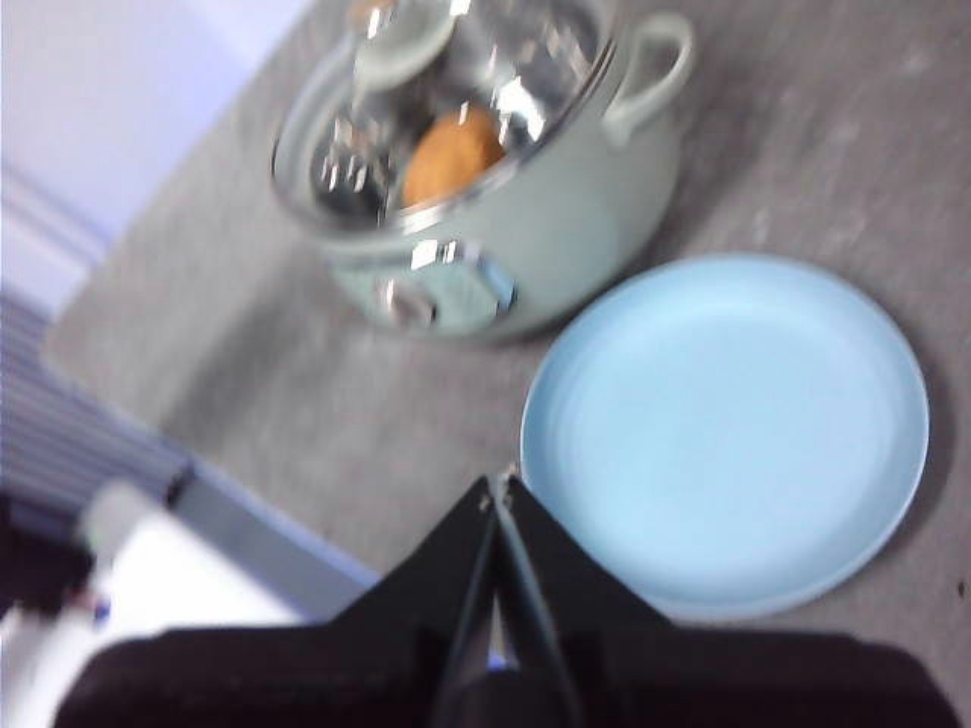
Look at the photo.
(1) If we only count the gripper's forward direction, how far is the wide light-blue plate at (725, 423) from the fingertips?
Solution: ~21.2 centimeters
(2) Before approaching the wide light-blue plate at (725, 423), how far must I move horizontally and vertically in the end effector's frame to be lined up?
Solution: 12.2 centimeters right, 9.0 centimeters down
